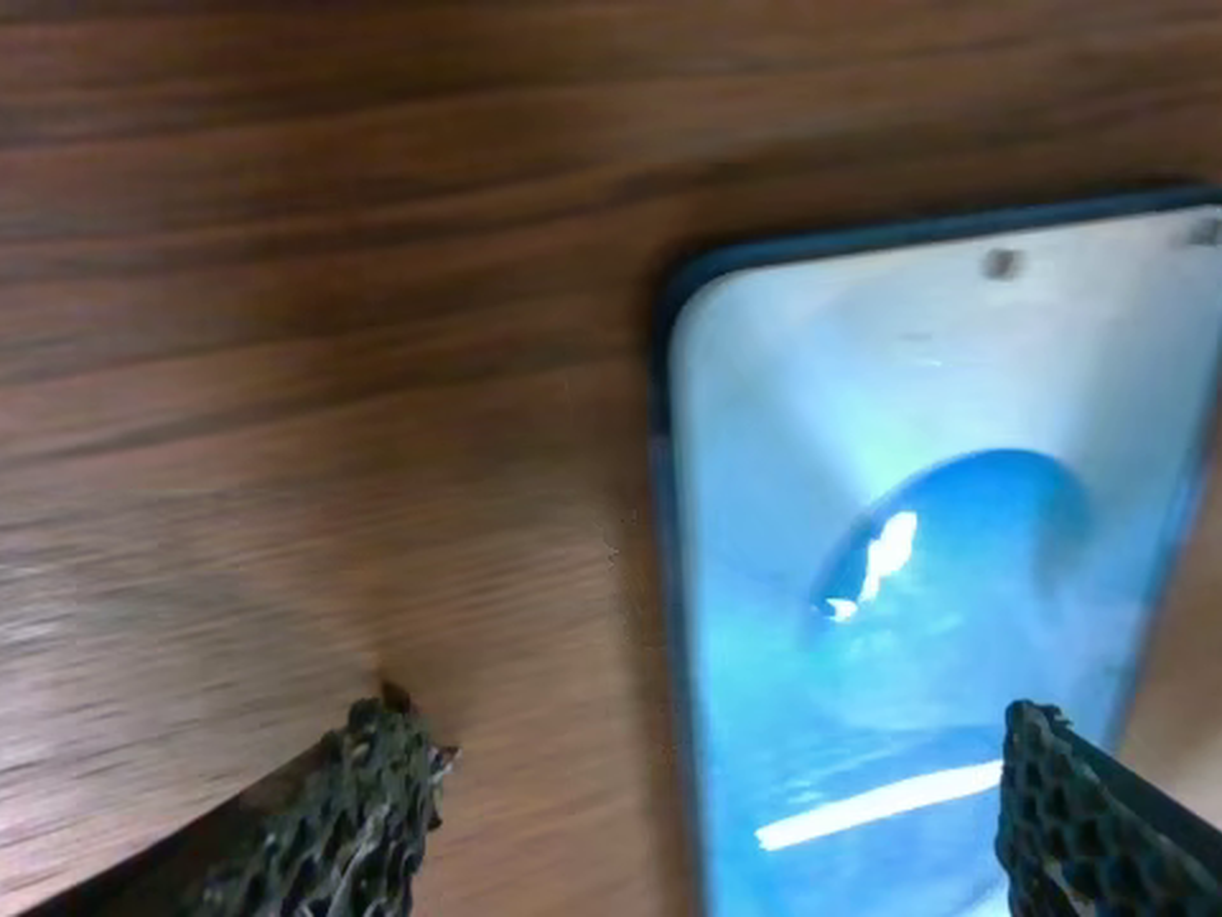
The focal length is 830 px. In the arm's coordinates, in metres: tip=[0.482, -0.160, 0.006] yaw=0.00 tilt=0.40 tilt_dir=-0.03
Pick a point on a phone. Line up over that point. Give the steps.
Phone: pixel (940, 378)
Going straight down, the gripper lands at: (691, 695)
Error right in the image: about 0.027 m
Error up in the image: about 0.040 m
Image right, in the arm's axes = (cos(yaw), sin(yaw)) = (cos(0.00), sin(0.00)) = (1.000, 0.000)
Image up, in the arm's axes = (-sin(yaw), cos(yaw)) = (0.000, 1.000)
Move = error right * image right + error up * image up = 0.027 * (1.000, 0.000) + 0.040 * (0.000, 1.000) = (0.027, 0.040) m
Target = tip + move = (0.482, -0.160) + (0.027, 0.040) = (0.509, -0.120) m
Length of the move = sqrt(0.027^2 + 0.040^2) = 0.048 m
Lined up already (within 0.02 m)? 0.048 >= 0.02, so no
